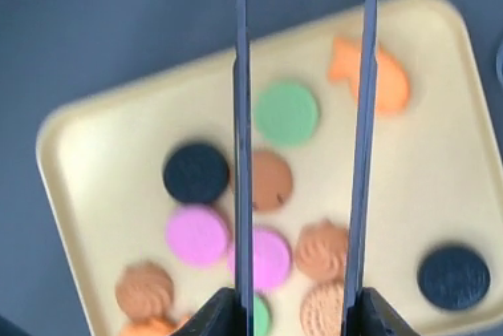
Input: Where does the yellow tray @ 439,190 sit laterally compared with the fingertips (millimetres)?
Output: right 90 mm
Input: Tool tip moves 90 mm along its heading. Still short of the yellow tray @ 439,190 afterwards?
Output: yes
Input: Which way should the end effector shift to line up with the black cookie @ 454,279, left or right?
Output: right
Input: With 240 mm more along my pointing direction, would I still be short of the black cookie @ 454,279?
Output: no
